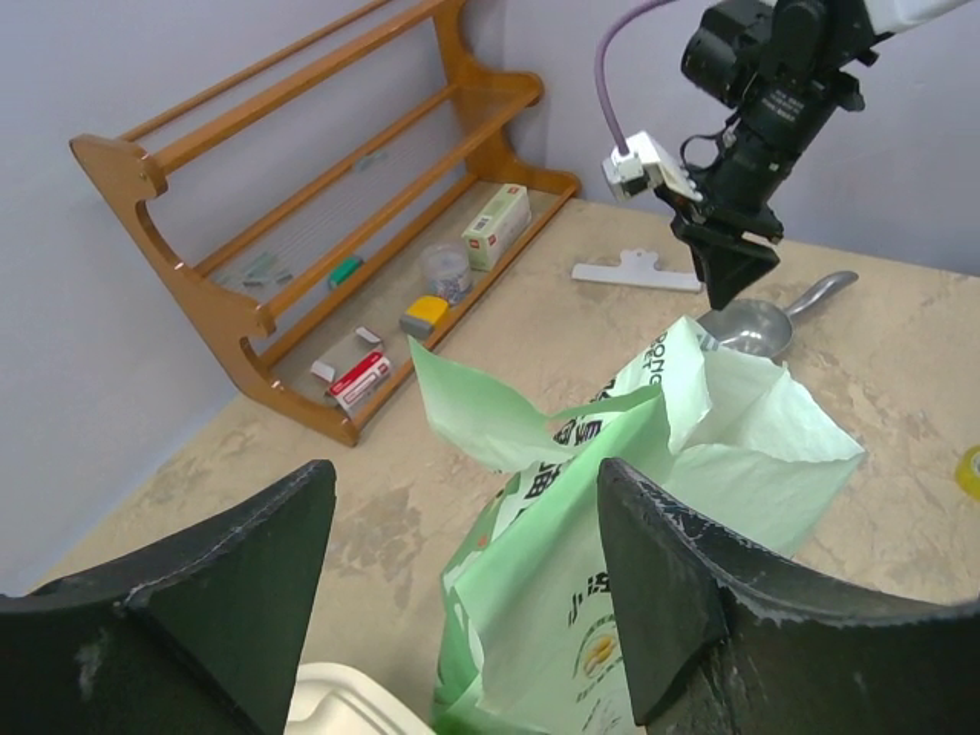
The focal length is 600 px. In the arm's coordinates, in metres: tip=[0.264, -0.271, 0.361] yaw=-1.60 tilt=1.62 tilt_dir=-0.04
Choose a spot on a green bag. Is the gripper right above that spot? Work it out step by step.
Green bag: pixel (542, 654)
Spot straight below the gripper: (517, 609)
Offset right in the picture ≈ 0.003 m
Offset up in the picture ≈ -0.001 m
Picture right, in the arm's axes = (cos(yaw), sin(yaw)) = (cos(-1.60), sin(-1.60)) = (-0.029, -1.000)
Picture up, in the arm's axes = (-sin(yaw), cos(yaw)) = (1.000, -0.029)
Move = offset right × picture right + offset up × picture up = 0.003 × (-0.029, -1.000) + (-0.001) × (1.000, -0.029) = (-0.001, -0.003) m
Target = tip + move = (0.264, -0.271) + (-0.001, -0.003) = (0.263, -0.274) m
Length of the move = √((-0.001)² + (-0.003)²) = 0.003 m
Lined up (within 0.02 m)? 0.003 < 0.02, so yes
